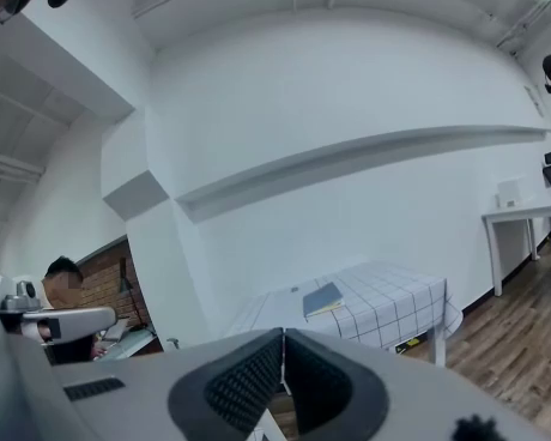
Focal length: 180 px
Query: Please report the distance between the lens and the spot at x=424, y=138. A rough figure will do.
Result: 42 inches
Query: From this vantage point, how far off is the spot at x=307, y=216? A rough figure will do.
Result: 43 inches
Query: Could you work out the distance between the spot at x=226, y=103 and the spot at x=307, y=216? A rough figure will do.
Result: 34 inches
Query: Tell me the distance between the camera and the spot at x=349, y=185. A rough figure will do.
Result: 43 inches
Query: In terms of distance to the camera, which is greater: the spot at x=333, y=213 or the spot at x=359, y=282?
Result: the spot at x=333, y=213
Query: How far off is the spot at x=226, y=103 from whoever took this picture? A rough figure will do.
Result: 41 inches
